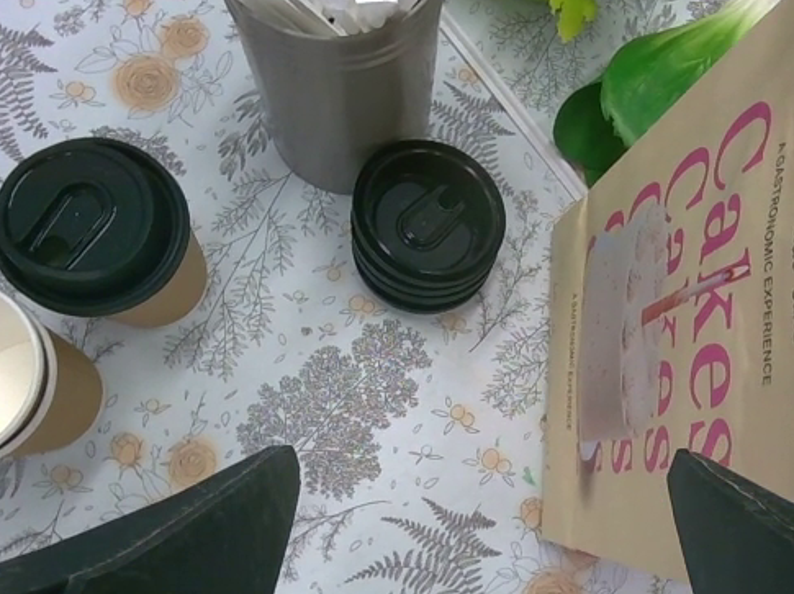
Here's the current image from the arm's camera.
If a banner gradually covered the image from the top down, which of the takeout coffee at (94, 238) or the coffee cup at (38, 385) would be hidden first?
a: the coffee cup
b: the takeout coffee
b

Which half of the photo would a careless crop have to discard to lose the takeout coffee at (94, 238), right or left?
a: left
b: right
a

